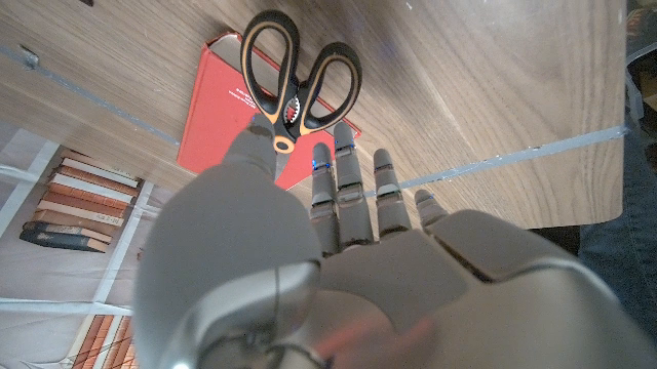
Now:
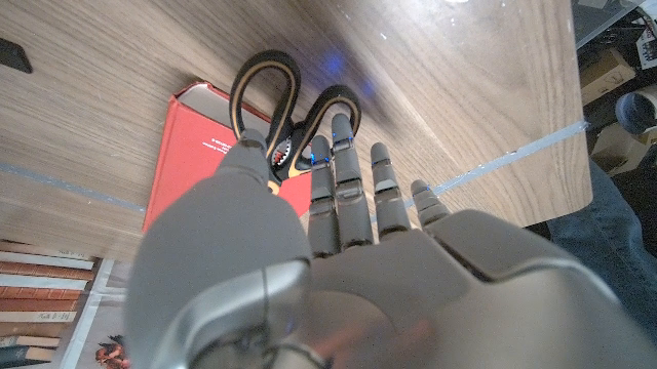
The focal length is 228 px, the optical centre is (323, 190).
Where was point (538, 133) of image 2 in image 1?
[567, 132]
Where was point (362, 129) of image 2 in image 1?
[380, 100]
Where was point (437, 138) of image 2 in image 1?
[455, 121]
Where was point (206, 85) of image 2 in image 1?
[236, 36]
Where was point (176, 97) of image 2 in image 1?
[207, 46]
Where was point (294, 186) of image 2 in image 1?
[306, 144]
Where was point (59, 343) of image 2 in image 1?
[111, 240]
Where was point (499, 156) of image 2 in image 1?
[520, 149]
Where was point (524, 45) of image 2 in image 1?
[563, 33]
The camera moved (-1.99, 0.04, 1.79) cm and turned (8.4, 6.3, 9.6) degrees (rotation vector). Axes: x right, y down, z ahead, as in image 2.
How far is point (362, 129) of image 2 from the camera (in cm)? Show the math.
In image 1: (380, 100)
Lens distortion: small, but non-square pixels can throw off triangulation
Estimated depth ~ 22.7 cm
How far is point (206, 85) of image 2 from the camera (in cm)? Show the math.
In image 1: (236, 36)
Lens distortion: small, but non-square pixels can throw off triangulation
Estimated depth ~ 18.3 cm
